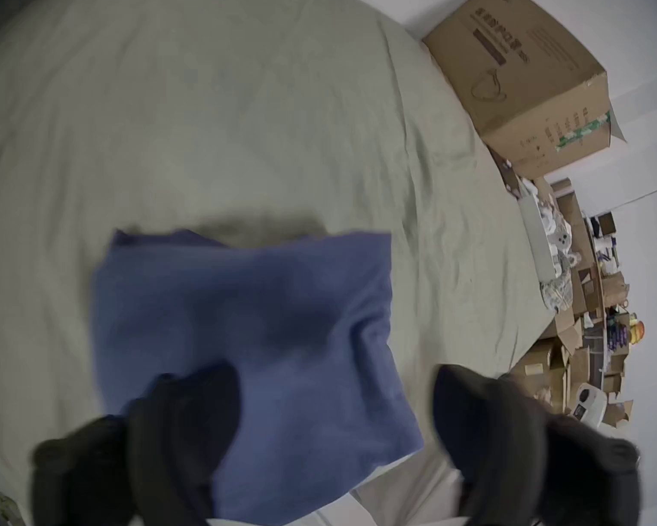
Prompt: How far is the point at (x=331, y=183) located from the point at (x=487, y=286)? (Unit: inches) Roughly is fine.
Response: Estimated: 13 in.

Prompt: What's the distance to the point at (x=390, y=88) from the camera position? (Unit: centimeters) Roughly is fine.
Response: It's 36 cm away.

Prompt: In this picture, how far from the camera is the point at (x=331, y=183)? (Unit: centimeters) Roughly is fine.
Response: I'd estimate 23 cm.

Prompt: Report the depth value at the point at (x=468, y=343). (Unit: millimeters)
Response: That's 296 mm.

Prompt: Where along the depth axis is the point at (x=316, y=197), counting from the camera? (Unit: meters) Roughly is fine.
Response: Its depth is about 0.22 m.

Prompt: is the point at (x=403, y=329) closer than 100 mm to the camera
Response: no

